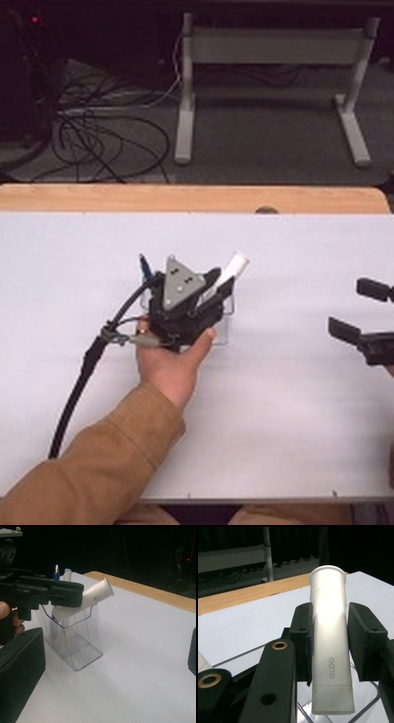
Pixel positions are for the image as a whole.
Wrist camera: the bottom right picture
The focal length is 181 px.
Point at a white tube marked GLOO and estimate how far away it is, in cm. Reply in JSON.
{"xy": [331, 639], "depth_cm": 9.5}
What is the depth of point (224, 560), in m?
1.504
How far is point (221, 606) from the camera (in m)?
0.357
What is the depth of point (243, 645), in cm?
24.9
